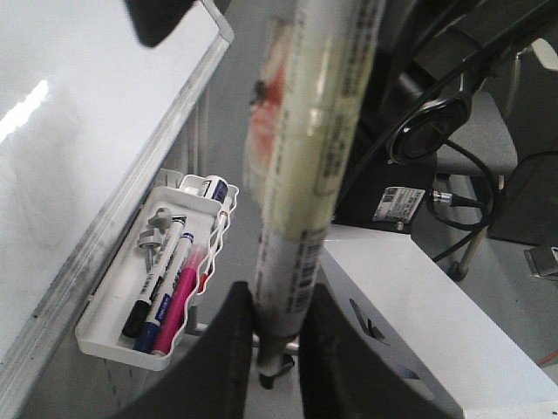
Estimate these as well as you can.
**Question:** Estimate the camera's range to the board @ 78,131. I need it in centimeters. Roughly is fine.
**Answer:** About 29 cm from the camera.

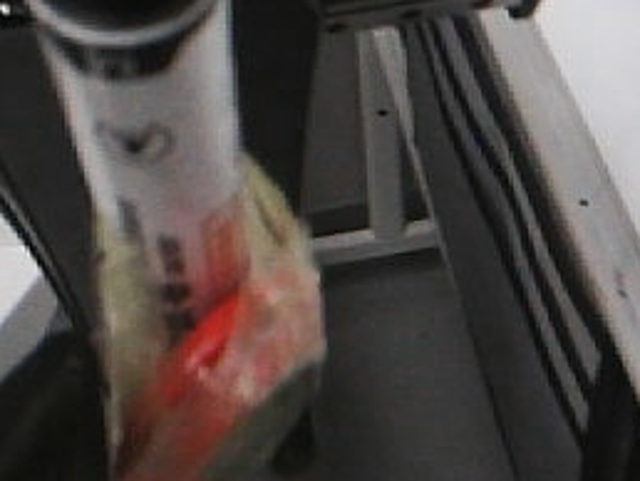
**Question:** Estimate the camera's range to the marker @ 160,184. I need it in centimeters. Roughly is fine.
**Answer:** About 10 cm from the camera.

